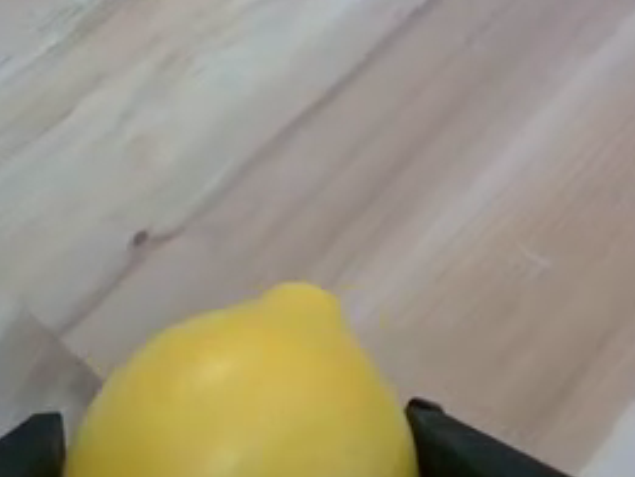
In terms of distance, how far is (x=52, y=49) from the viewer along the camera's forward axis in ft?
0.512

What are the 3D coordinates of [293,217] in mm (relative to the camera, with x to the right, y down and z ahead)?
(-5, -4, 146)

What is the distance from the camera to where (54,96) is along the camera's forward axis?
15.0cm

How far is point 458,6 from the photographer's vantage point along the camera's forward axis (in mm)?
183

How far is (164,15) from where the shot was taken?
166mm

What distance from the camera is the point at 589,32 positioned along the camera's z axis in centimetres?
18.5

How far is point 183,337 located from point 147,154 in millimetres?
63

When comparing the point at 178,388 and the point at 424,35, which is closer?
the point at 178,388

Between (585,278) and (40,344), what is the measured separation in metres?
0.096

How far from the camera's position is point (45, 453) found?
86 mm

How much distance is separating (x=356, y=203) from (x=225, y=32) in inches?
1.87

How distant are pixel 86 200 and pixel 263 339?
6.2 cm

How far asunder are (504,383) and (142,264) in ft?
0.210

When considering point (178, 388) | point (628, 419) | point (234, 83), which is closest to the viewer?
point (178, 388)

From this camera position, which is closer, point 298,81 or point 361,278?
point 361,278

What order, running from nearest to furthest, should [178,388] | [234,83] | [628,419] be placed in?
1. [178,388]
2. [628,419]
3. [234,83]

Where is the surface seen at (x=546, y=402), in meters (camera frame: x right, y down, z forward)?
(0.037, 0.027, 0.137)

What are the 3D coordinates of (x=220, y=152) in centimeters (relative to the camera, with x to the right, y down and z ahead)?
(-1.9, -1.6, 15.1)

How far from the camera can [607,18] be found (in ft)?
0.620

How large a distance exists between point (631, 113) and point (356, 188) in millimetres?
61

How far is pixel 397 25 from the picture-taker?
0.579ft

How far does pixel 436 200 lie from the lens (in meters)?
0.154
